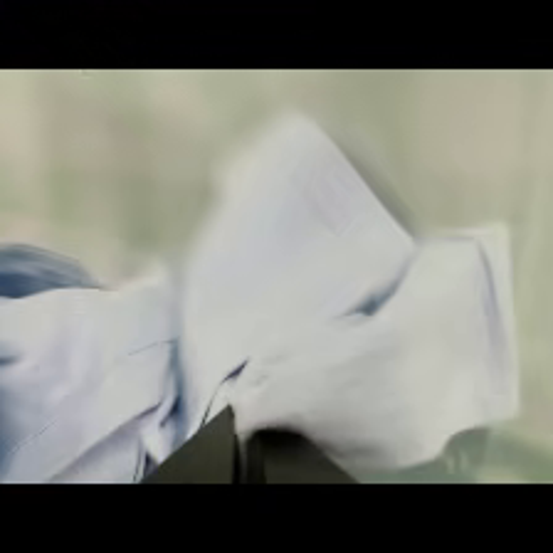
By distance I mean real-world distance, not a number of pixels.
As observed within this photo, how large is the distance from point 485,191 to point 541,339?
64mm

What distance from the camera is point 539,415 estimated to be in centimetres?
23.5

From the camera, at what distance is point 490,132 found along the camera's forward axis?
0.219 metres

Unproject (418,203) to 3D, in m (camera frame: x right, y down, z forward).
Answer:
(0.078, -0.045, 0.248)

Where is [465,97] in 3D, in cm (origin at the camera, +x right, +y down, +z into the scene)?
(8.8, -8.2, 22.3)

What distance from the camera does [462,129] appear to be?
0.225 metres

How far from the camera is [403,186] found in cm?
25.0

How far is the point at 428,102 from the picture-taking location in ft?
0.763

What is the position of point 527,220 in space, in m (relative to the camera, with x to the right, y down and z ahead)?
(0.112, -0.034, 0.222)

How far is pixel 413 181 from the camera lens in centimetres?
24.5

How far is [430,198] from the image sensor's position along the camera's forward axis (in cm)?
24.3

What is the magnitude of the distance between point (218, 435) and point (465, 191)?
14.7 centimetres

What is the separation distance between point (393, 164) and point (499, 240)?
0.182 feet

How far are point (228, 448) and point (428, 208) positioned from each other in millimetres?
149

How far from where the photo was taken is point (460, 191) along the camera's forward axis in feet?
0.764

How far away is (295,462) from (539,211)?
14.7 centimetres

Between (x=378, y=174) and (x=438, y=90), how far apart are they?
42mm

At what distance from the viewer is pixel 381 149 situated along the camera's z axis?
0.826 ft
